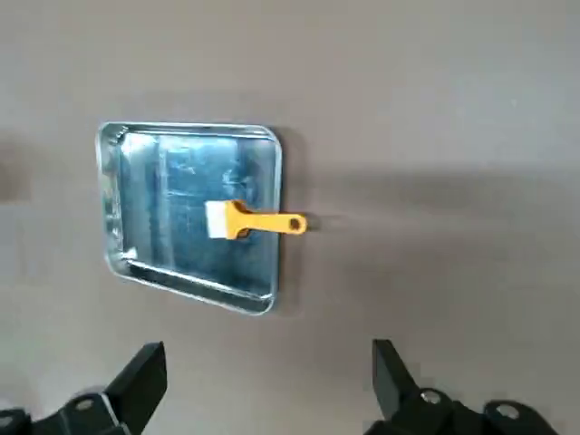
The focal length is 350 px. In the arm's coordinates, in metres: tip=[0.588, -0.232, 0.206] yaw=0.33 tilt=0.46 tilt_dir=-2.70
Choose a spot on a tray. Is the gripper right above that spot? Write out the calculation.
Tray: pixel (159, 169)
Spot straight below the gripper: (376, 243)
Error right in the picture ≈ -0.270 m
Error up in the picture ≈ 0.069 m
Picture right, in the arm's axes = (cos(yaw), sin(yaw)) = (cos(0.33), sin(0.33)) = (0.946, 0.324)
Picture up, in the arm's axes = (-sin(yaw), cos(yaw)) = (-0.324, 0.946)
Move = error right × picture right + error up × picture up = -0.270 × (0.946, 0.324) + 0.069 × (-0.324, 0.946) = (-0.278, -0.022) m
New position = tip + move = (0.588, -0.232) + (-0.278, -0.022) = (0.310, -0.254) m
Distance to move = √((-0.278)² + (-0.022)²) = 0.279 m
Lined up (within 0.02 m)? 0.279 ≥ 0.02, so no
